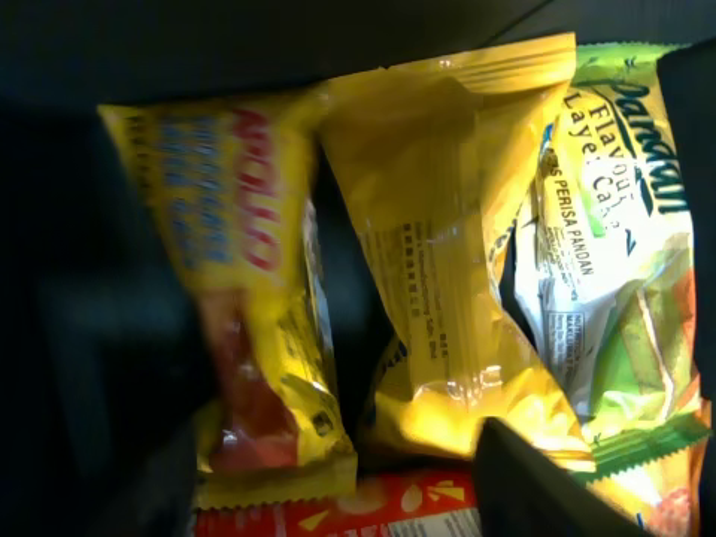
is point x=433, y=485 further away than 7 cm from cam
Answer yes or no.
Yes.
is point x=309, y=463 further away than 21 cm from cam
Answer yes or no.
No.
is point x=439, y=182 further away than 20 cm from cam
Answer yes or no.
No.
